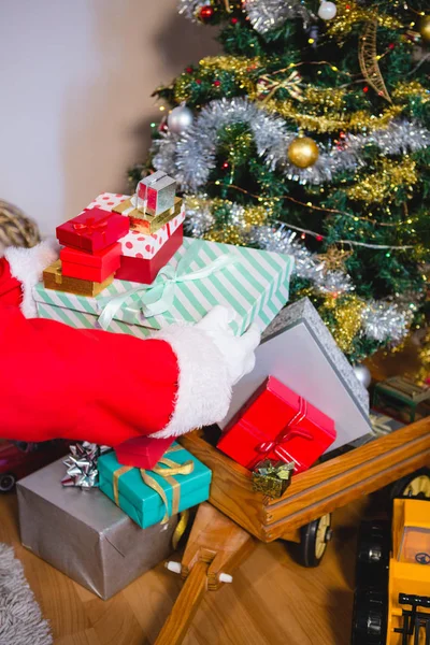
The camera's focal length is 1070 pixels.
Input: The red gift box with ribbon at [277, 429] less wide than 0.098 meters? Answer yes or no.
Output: No.
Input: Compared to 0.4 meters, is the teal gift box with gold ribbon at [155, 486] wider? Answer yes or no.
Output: No.
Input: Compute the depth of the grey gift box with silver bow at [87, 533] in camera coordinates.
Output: 1.67 meters.
